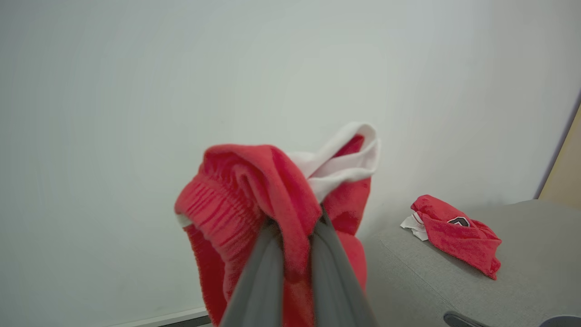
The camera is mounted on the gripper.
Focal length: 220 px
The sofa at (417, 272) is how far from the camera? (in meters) Approximately 0.509 m.
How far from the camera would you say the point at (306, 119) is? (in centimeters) 57.1 cm.
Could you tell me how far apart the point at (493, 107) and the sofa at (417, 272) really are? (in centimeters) Estimated: 75.5 cm.
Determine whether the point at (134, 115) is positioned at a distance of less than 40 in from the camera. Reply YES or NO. YES.
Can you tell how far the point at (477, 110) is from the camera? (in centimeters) Around 79.4 cm.
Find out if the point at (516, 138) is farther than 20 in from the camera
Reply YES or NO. YES.
